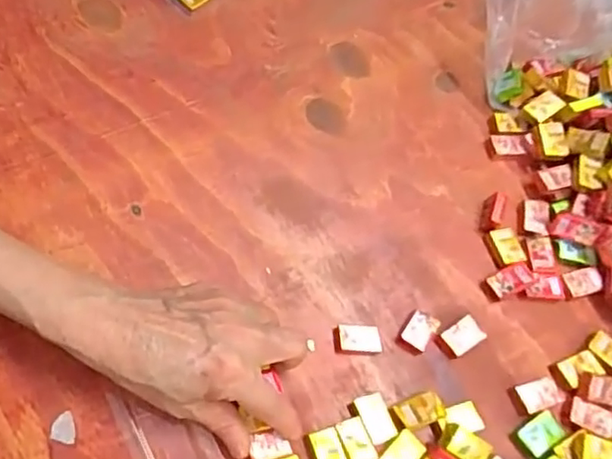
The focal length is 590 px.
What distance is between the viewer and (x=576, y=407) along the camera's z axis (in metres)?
0.416

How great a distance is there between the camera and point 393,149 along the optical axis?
0.468 meters

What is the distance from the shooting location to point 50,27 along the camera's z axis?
1.460 feet

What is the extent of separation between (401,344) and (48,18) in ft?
1.214

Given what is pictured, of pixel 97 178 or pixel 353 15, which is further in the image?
pixel 353 15

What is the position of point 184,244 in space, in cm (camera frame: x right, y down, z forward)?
(-8.5, 1.0, 39.9)

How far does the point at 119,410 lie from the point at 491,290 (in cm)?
25.9

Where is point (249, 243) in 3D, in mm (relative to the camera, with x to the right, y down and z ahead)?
(-41, 10, 413)

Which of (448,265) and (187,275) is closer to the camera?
(187,275)

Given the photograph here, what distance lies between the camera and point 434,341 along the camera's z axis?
0.417m

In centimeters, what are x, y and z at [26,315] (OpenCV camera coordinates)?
(-15.3, 4.8, 30.1)

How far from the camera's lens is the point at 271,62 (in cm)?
47.7

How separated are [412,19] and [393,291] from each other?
0.786 ft

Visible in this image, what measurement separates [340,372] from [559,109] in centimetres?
25.8

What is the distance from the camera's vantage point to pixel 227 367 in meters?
0.316

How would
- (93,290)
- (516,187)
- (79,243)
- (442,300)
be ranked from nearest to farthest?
1. (93,290)
2. (79,243)
3. (442,300)
4. (516,187)

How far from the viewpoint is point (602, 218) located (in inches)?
17.99

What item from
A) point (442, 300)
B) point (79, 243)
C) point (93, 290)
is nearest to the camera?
point (93, 290)

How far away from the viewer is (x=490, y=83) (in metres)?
0.491

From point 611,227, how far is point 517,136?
86 mm

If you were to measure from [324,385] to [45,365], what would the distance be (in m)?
0.178

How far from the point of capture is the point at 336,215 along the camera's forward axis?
1.429ft

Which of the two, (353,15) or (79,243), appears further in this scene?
(353,15)
